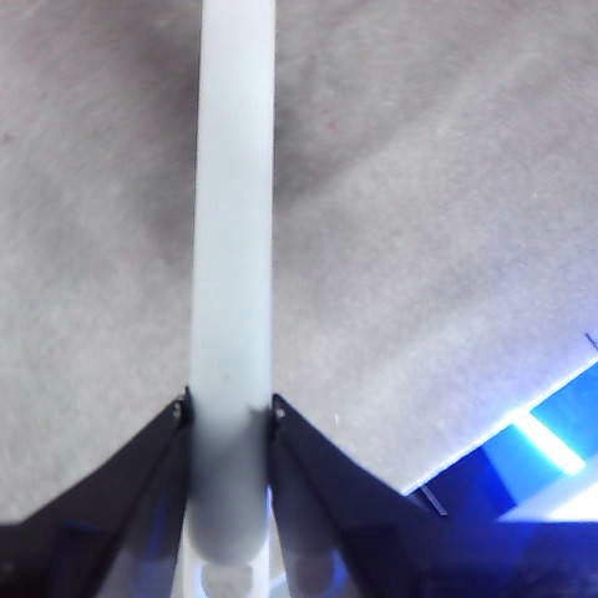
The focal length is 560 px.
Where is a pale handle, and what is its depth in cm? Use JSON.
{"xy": [232, 212], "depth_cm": 11.7}
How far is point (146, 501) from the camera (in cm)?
8.9
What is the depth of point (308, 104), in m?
0.250
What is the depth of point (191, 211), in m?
0.262
